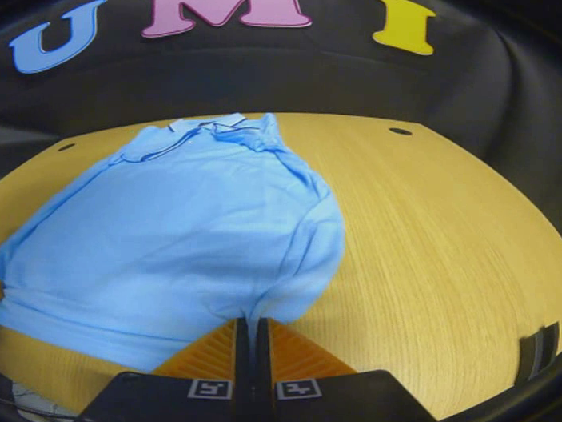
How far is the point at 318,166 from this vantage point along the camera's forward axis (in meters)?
0.340

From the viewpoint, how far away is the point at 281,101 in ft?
2.019

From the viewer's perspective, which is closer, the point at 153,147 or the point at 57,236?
the point at 57,236

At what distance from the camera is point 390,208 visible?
0.838 ft

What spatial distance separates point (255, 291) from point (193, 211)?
0.405 feet

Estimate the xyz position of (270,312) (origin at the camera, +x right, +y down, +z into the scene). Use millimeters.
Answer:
(-5, 75, 146)

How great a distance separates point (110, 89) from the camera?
0.473 metres

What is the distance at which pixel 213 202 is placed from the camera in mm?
250

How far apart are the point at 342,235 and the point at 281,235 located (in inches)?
2.22

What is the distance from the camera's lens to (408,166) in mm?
365

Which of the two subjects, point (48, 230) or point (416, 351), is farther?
point (48, 230)

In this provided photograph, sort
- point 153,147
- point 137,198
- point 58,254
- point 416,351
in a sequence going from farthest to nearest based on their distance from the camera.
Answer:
1. point 153,147
2. point 137,198
3. point 58,254
4. point 416,351

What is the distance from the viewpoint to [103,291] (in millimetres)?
142

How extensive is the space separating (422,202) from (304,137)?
273 mm

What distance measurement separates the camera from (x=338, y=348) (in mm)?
125

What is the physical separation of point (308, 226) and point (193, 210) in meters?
0.117

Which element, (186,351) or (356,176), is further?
(356,176)

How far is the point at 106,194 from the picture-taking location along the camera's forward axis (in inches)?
10.40

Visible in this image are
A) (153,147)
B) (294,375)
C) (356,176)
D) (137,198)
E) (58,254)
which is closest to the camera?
(294,375)

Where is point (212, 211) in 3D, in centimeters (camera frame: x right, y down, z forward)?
(-6.9, -0.1, 23.8)

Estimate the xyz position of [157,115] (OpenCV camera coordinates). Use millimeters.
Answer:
(-362, -346, 612)

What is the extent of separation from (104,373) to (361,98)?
794mm

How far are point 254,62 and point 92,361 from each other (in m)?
0.687
